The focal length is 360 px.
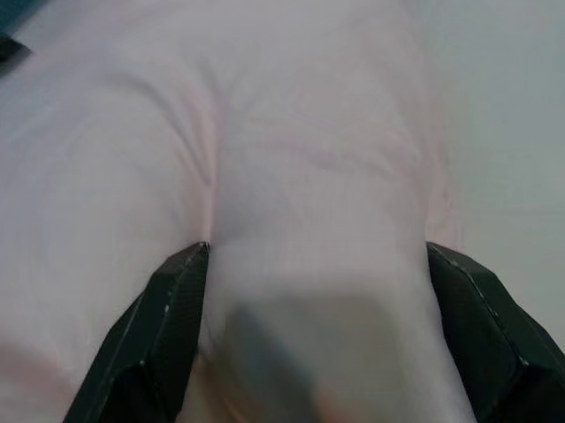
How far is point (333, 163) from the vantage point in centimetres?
9.9

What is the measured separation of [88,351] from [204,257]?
0.035 m

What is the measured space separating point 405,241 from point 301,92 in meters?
0.057

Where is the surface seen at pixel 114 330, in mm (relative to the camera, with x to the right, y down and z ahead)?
(-34, 24, 72)

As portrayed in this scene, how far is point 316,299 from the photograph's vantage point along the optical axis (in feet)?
0.267

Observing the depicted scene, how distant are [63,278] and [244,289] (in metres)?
0.047

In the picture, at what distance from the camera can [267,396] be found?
82 millimetres

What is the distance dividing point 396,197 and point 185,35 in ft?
0.329

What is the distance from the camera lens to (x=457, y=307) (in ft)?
0.263

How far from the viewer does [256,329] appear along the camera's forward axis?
0.084 metres

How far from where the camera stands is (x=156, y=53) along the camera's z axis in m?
0.133

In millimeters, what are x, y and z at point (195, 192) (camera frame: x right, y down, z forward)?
(-27, -6, 113)

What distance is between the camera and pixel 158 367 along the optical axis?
2.74 inches

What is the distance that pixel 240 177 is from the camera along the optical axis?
0.103m

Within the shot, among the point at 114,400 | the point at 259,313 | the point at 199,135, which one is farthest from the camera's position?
the point at 199,135

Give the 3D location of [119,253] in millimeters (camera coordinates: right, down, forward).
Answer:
(-46, 12, 100)

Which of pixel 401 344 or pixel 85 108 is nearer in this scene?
pixel 401 344

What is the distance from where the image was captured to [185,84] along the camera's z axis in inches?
4.96

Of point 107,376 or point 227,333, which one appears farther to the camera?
point 227,333

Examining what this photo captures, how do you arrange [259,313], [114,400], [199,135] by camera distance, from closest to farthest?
[114,400]
[259,313]
[199,135]

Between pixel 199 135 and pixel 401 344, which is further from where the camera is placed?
pixel 199 135

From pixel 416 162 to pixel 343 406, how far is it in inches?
3.09

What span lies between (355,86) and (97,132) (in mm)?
86
